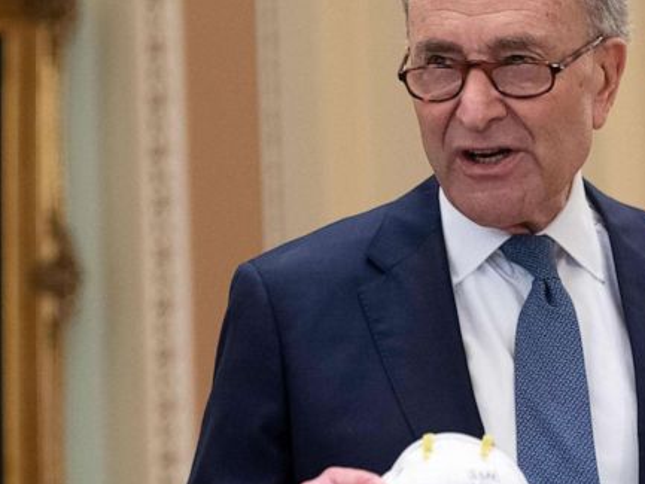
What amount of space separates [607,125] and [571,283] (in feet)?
11.2

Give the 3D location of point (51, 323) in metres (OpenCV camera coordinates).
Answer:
(-1.06, 0.32, 9.56)

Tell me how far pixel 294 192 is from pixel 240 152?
948 millimetres

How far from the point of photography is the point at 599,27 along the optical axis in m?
3.81

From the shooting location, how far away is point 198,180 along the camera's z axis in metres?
9.25

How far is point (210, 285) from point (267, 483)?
18.7 ft

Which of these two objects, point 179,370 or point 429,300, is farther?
point 179,370

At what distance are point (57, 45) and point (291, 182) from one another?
2.04 m

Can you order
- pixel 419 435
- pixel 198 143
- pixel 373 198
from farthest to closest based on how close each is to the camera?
pixel 198 143 → pixel 373 198 → pixel 419 435

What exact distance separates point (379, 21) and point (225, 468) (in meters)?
4.35

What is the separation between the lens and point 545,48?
3.68 metres

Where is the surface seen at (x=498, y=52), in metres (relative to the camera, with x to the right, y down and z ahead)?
(0.26, -0.28, 3.63)

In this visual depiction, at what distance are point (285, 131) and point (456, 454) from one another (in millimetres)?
5212

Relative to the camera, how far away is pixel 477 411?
11.4 ft

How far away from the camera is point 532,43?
3662 mm

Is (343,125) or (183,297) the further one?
(183,297)

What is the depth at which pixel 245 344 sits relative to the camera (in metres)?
3.53

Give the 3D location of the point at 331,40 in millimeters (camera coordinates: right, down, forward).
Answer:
(28, -652, 7989)

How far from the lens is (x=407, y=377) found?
346 cm

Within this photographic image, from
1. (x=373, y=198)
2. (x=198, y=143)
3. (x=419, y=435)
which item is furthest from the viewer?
(x=198, y=143)

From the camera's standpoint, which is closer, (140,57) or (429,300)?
(429,300)

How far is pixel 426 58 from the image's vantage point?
11.9 ft

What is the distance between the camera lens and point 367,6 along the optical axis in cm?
776
